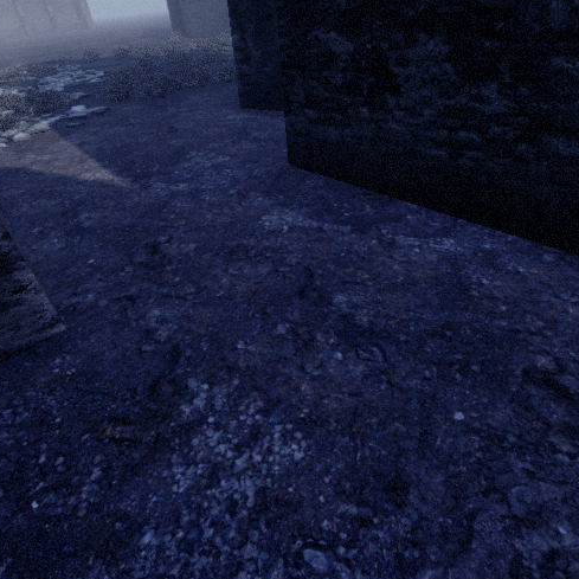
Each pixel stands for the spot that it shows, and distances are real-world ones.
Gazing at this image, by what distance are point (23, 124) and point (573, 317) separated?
34.5 ft

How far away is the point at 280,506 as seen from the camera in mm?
1719

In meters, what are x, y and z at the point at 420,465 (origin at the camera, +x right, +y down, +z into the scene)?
(0.63, 0.85, 1.82)

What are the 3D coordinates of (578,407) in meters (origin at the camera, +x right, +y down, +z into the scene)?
(1.51, 0.62, 2.00)

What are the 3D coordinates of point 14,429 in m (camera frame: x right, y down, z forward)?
(-1.58, 0.80, 2.15)

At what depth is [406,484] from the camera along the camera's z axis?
1.75m

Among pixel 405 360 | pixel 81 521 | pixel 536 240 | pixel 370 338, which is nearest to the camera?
pixel 81 521

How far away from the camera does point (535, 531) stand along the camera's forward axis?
5.15ft

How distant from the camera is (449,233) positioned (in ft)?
11.4

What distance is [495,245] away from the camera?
3.26m

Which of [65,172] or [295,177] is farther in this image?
[65,172]

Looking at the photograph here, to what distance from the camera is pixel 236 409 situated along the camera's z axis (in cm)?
215

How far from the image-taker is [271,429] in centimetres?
203

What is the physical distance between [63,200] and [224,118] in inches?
153

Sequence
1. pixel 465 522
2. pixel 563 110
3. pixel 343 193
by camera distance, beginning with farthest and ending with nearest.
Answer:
pixel 343 193 > pixel 563 110 > pixel 465 522

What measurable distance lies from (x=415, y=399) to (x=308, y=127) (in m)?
3.60

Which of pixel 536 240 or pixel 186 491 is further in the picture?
pixel 536 240

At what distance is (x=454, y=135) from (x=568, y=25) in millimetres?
1004

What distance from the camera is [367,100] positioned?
381 centimetres

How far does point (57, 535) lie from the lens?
5.53 ft

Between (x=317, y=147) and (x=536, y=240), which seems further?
(x=317, y=147)

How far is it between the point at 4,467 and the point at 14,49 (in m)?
47.8

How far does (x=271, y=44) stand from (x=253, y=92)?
0.99 meters
